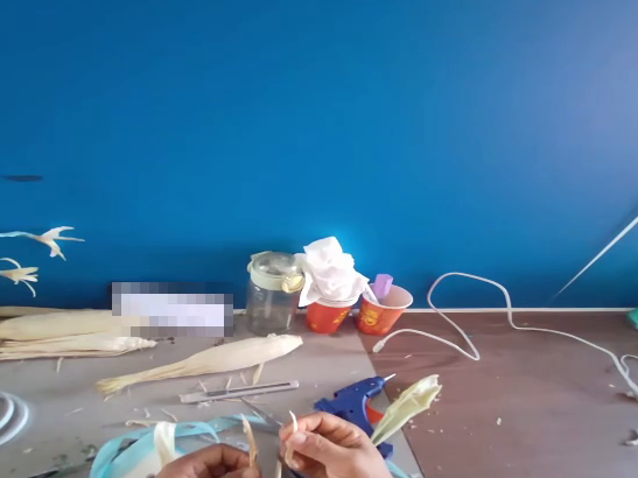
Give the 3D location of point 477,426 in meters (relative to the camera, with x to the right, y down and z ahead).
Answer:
(0.193, 0.299, 0.400)

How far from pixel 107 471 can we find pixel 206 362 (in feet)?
0.563

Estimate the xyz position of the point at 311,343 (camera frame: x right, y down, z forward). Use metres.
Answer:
(-0.012, 0.201, 0.511)

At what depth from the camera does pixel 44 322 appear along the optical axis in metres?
0.446

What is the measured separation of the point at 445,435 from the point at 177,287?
435mm

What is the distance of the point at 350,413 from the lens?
0.373 meters

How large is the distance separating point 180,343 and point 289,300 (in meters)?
0.169

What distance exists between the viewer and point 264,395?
15.81 inches

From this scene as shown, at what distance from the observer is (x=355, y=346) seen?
513mm

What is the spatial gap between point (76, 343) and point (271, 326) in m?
0.247

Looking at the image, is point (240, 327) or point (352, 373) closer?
point (352, 373)

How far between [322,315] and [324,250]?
13.3cm

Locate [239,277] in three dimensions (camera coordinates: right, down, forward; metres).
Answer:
(-0.118, 0.076, 0.545)

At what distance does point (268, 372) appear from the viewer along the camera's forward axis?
44.2cm

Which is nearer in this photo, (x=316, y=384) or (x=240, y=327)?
(x=316, y=384)

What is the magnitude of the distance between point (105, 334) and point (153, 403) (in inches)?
5.74

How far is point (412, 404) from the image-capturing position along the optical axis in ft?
1.299

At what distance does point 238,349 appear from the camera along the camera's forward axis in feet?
1.463

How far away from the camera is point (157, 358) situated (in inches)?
17.43

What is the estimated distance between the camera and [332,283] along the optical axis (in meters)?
0.472
